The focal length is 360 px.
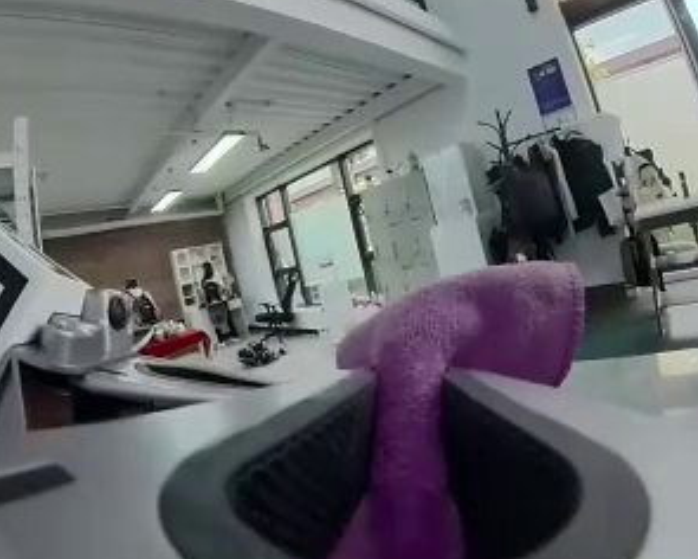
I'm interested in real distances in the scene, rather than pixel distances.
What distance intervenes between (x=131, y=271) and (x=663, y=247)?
7.024m

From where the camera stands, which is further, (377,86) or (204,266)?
(204,266)

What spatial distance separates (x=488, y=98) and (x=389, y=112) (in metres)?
1.254

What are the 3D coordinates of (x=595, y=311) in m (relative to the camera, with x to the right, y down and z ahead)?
(1.948, 0.339, 2.511)

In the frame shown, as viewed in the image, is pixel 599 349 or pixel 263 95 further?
pixel 263 95

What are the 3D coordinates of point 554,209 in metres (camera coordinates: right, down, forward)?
(1.401, -0.436, 2.156)

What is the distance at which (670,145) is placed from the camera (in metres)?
2.047

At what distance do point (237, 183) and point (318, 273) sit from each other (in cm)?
257.3

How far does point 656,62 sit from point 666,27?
1.111 ft

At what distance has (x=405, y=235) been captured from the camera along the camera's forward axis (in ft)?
11.500

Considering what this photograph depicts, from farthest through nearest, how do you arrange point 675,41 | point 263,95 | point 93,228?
point 93,228 > point 263,95 > point 675,41

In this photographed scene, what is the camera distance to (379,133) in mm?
3944

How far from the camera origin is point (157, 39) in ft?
6.590

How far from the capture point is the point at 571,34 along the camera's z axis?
7.308 feet

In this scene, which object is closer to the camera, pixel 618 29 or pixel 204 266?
pixel 618 29

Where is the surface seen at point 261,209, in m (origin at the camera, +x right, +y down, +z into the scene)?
(-1.541, -1.171, 6.168)

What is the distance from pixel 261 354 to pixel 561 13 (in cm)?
522.4

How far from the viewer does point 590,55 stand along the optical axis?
2291 millimetres

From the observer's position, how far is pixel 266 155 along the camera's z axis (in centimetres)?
523.4

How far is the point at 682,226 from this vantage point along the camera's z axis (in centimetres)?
180.4

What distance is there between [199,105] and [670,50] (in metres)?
4.201

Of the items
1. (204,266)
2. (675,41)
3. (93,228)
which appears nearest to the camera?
(675,41)

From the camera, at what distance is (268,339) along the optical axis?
6.078 metres
